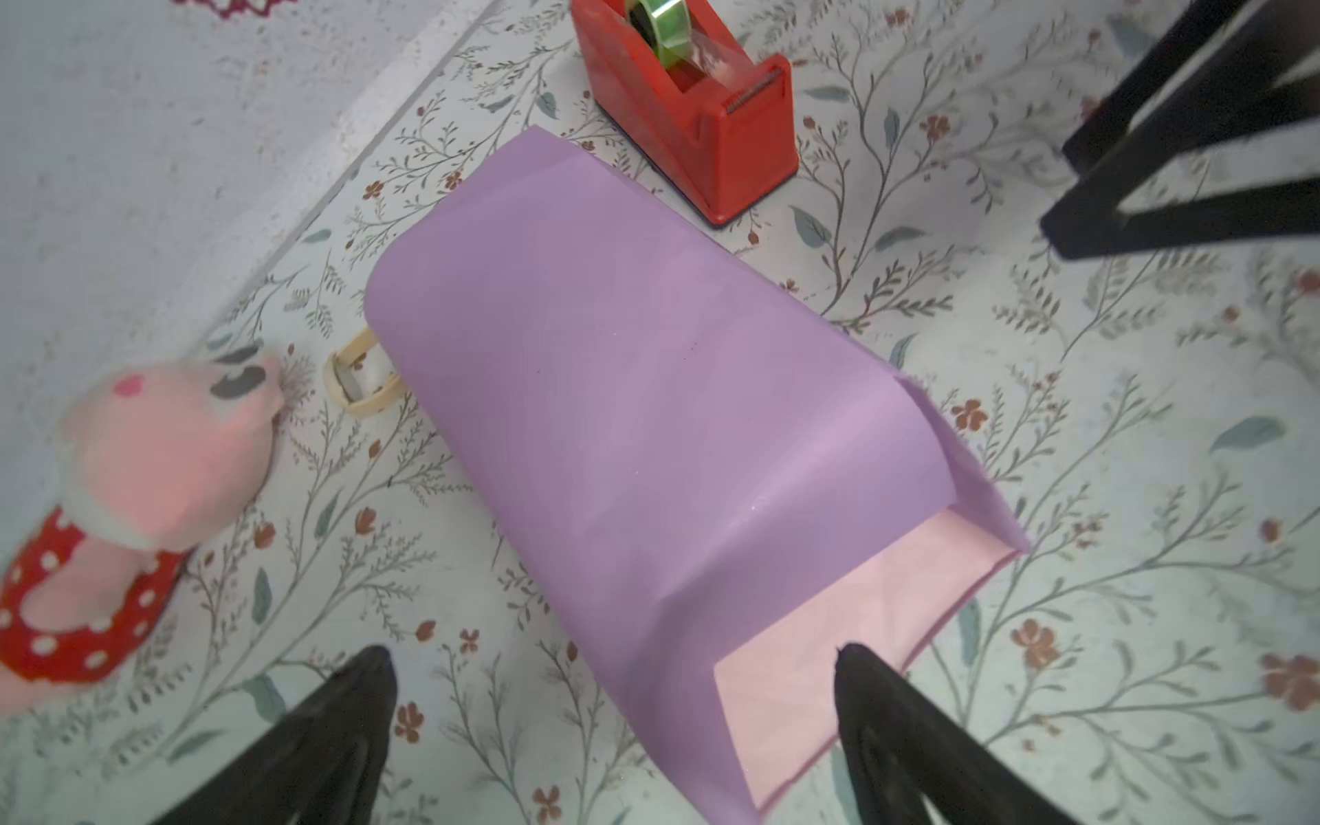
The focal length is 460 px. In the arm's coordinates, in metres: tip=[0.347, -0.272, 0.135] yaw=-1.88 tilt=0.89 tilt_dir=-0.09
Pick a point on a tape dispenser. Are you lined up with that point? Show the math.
Tape dispenser: at (713, 143)
Going straight down, the gripper lands at: (665, 653)
Gap right in the image ≈ 0.033 m
Gap up in the image ≈ 0.216 m
Image right, in the arm's axes = (cos(yaw), sin(yaw)) = (cos(-1.88), sin(-1.88)) = (-0.304, -0.953)
Image up, in the arm's axes = (-sin(yaw), cos(yaw)) = (0.953, -0.304)
Move = gap right * image right + gap up * image up = 0.033 * (-0.304, -0.953) + 0.216 * (0.953, -0.304) = (0.196, -0.097) m
New position = tip + move = (0.347, -0.272) + (0.196, -0.097) = (0.543, -0.369) m
Distance to move = sqrt(0.196^2 + (-0.097)^2) = 0.219 m
Lined up (within 0.02 m)? 0.219 >= 0.02, so no
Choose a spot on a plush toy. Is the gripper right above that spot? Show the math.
Plush toy: at (163, 458)
Going straight down, the gripper lands at: (665, 653)
Gap right in the image ≈ -0.256 m
Gap up in the image ≈ 0.082 m
Image right, in the arm's axes = (cos(yaw), sin(yaw)) = (cos(-1.88), sin(-1.88)) = (-0.304, -0.953)
Image up, in the arm's axes = (-sin(yaw), cos(yaw)) = (0.953, -0.304)
Move = gap right * image right + gap up * image up = -0.256 * (-0.304, -0.953) + 0.082 * (0.953, -0.304) = (0.156, 0.219) m
New position = tip + move = (0.347, -0.272) + (0.156, 0.219) = (0.503, -0.053) m
Distance to move = sqrt(0.156^2 + 0.219^2) = 0.269 m
Lined up (within 0.02 m)? 0.269 >= 0.02, so no
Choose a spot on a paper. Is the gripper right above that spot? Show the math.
Paper: at (643, 428)
Going straight down, the gripper lands at: (665, 653)
Gap right in the image ≈ -0.003 m
Gap up in the image ≈ 0.067 m
Image right, in the arm's axes = (cos(yaw), sin(yaw)) = (cos(-1.88), sin(-1.88)) = (-0.304, -0.953)
Image up, in the arm's axes = (-sin(yaw), cos(yaw)) = (0.953, -0.304)
Move = gap right * image right + gap up * image up = -0.003 * (-0.304, -0.953) + 0.067 * (0.953, -0.304) = (0.065, -0.018) m
New position = tip + move = (0.347, -0.272) + (0.065, -0.018) = (0.412, -0.290) m
Distance to move = sqrt(0.065^2 + (-0.018)^2) = 0.067 m
Lined up (within 0.02 m)? 0.067 >= 0.02, so no
